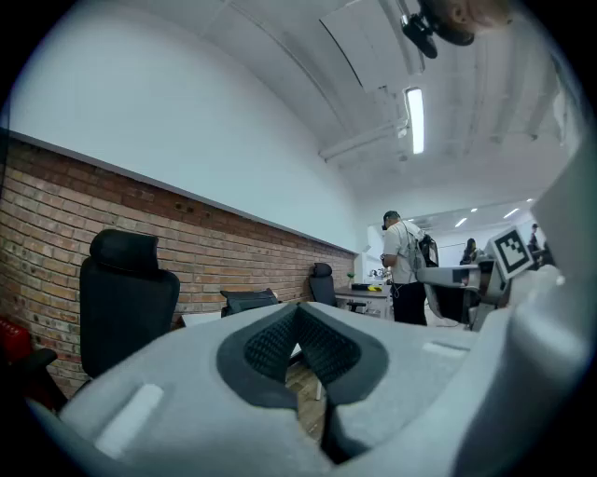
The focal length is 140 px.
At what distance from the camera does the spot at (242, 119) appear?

The camera is separated from the spot at (242, 119) by 0.93 meters.

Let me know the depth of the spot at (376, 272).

From the viewpoint of this photo, the spot at (376, 272) is 4.12 meters away.

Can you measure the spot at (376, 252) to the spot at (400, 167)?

The spot at (376, 252) and the spot at (400, 167) sit about 2.67 meters from each other.

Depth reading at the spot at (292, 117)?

The image puts the spot at (292, 117) at a depth of 1.53 meters.

